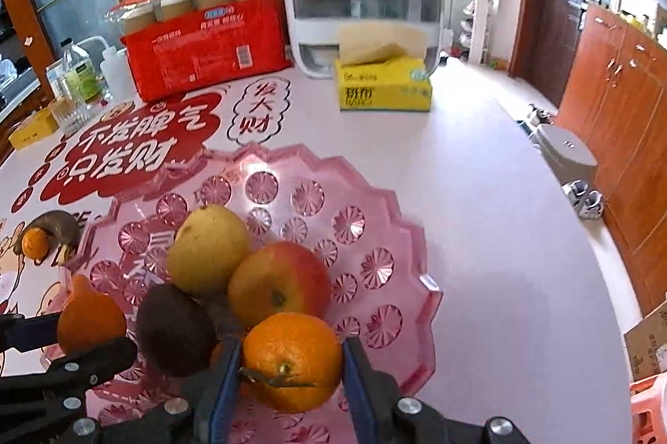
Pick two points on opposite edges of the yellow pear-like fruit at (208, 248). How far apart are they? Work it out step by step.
Physical span ≈ 6.7 cm
Opposite edges: (182, 290), (232, 212)
Span in pixels = sqrt((232 - 182)^2 + (290 - 212)^2) = 93 px
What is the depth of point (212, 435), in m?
0.071
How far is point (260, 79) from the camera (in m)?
0.501
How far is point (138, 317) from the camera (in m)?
0.204
